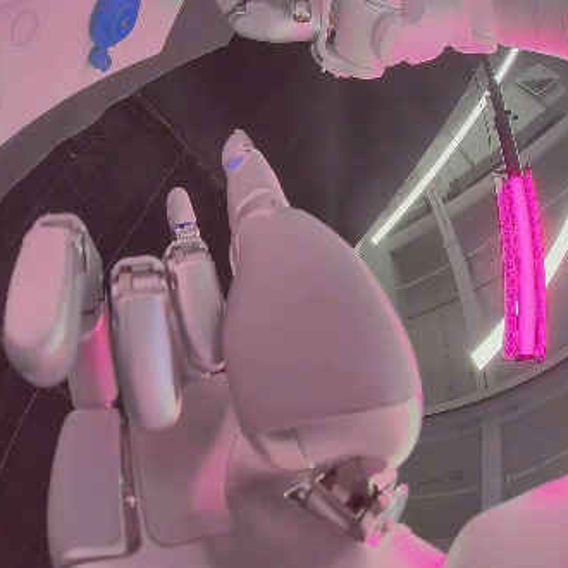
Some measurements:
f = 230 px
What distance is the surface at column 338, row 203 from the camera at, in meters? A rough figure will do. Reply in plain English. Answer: From the viewpoint of this photo, the surface at column 338, row 203 is 1.04 m away.
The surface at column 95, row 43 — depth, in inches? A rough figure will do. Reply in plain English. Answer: The depth of the surface at column 95, row 43 is 5 in.
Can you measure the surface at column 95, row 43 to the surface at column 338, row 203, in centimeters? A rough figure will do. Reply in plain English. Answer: Measured in 3D, the distance from the surface at column 95, row 43 to the surface at column 338, row 203 is 102 cm.
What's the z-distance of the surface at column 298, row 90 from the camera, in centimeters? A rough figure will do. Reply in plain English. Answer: In this image, the depth of the surface at column 298, row 90 is roughly 70 cm.
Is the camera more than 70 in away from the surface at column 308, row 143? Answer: no
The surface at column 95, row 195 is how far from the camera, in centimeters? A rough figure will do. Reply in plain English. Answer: The depth of the surface at column 95, row 195 is 53 cm.
